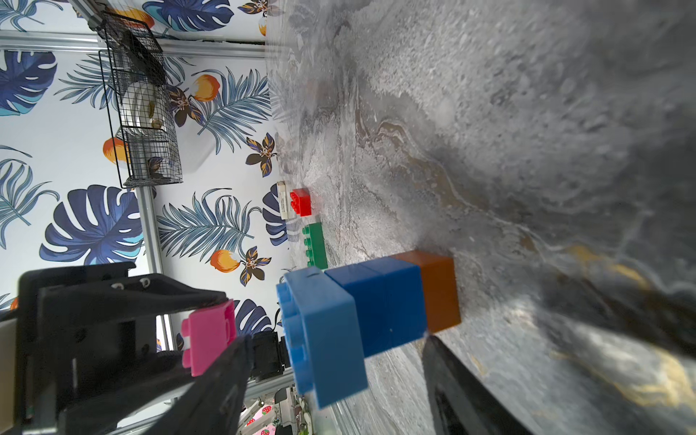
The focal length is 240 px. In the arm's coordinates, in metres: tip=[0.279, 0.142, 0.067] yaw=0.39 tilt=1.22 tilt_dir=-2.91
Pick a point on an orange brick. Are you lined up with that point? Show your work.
Orange brick: at (439, 290)
Spot straight below the gripper: (408, 329)
Error right in the picture: about -0.009 m, after correcting for the viewing angle (in raw pixels, the point is right of the landing spot)
Error up in the picture: about 0.008 m
Picture right, in the arm's axes = (cos(yaw), sin(yaw)) = (cos(0.39), sin(0.39)) = (0.925, 0.380)
Picture up, in the arm's axes = (-sin(yaw), cos(yaw)) = (-0.380, 0.925)
Move = error right * picture right + error up * picture up = -0.009 * (0.925, 0.380) + 0.008 * (-0.380, 0.925) = (-0.011, 0.004) m
Goal = tip + move = (0.279, 0.142) + (-0.011, 0.004) = (0.268, 0.146) m
Distance to move = sqrt((-0.011)^2 + 0.004^2) = 0.012 m
Lined up (within 0.02 m)? 0.012 < 0.02, so yes
